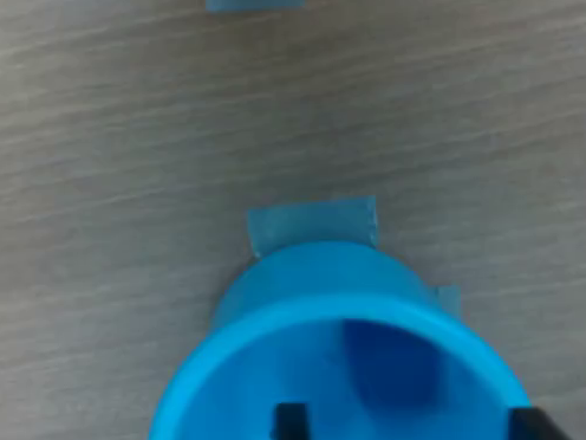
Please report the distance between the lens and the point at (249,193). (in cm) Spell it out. Twenty-four centimetres
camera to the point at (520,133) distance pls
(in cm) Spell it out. Twenty-four centimetres
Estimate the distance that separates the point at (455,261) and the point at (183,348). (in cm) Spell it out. Ten centimetres
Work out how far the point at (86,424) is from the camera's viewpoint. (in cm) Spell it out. Twenty-six centimetres
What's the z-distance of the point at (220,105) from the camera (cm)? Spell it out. Twenty-four centimetres
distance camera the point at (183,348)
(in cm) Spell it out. Twenty-six centimetres
